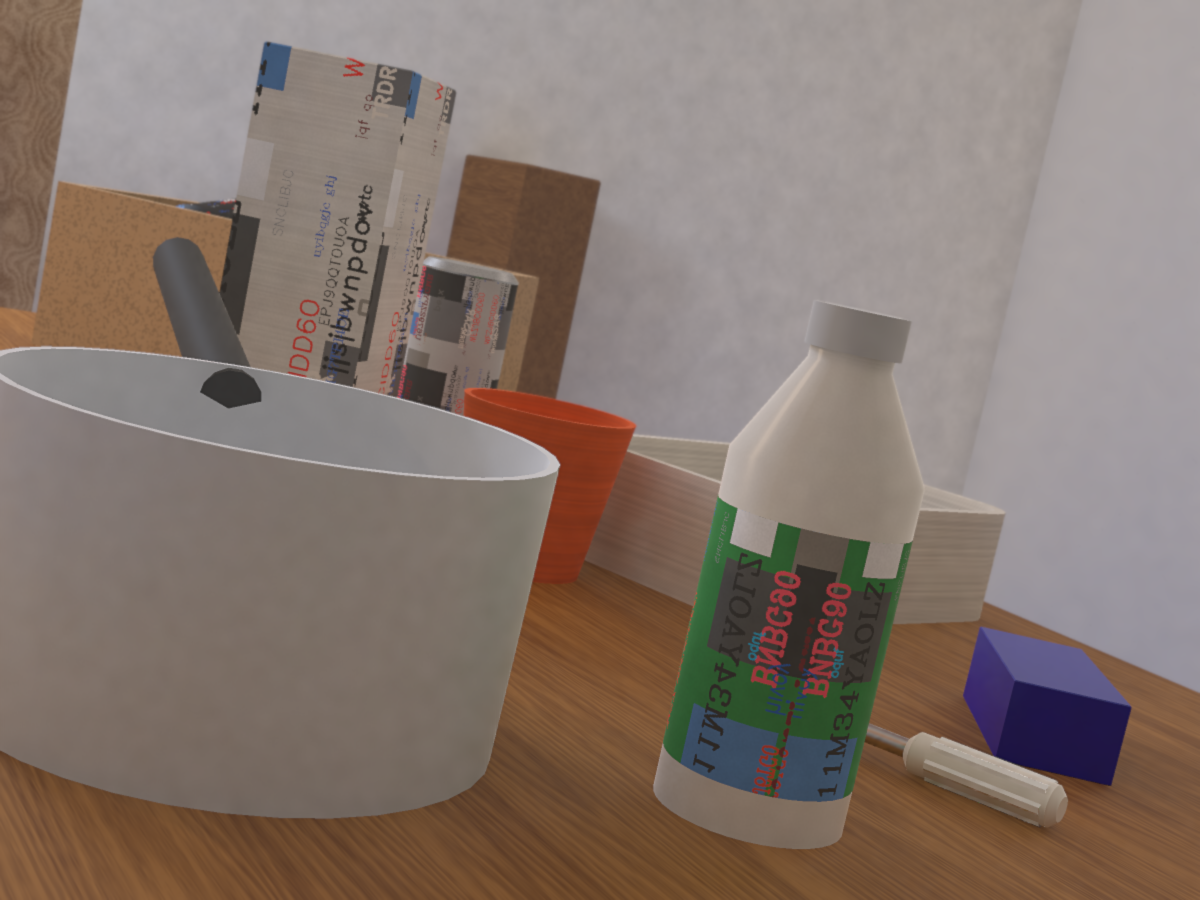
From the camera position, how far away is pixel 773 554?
0.476 meters

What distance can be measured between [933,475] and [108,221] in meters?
3.092

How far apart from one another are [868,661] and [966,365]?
360.8 centimetres

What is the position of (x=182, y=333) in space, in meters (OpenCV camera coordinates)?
(-0.156, -0.044, 0.614)

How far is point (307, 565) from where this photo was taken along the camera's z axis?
0.417m

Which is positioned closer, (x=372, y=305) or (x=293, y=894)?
(x=293, y=894)

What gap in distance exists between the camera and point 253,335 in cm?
73.2

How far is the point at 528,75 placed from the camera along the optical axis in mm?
3313

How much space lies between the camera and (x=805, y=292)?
3.732 meters

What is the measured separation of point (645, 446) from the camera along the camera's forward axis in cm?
90.2

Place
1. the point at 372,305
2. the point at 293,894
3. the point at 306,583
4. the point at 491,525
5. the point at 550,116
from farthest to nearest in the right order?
the point at 550,116 > the point at 372,305 > the point at 491,525 > the point at 306,583 > the point at 293,894

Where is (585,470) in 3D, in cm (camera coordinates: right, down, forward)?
(-0.7, 0.9, 75.7)

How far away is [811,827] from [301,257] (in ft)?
1.196

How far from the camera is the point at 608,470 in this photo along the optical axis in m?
0.768

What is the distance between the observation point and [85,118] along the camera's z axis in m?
2.944

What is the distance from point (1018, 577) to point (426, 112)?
10.954ft

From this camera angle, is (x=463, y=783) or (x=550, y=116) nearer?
(x=463, y=783)
